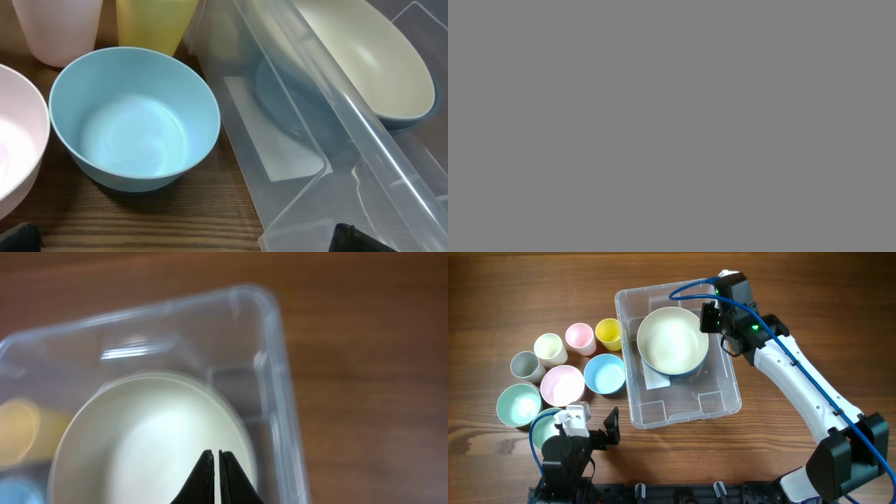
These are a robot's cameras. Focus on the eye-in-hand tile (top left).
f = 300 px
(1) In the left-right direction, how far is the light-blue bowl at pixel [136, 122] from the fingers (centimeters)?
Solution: Left 4.3 centimetres
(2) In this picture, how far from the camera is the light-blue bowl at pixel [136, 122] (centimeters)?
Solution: 25.9 centimetres
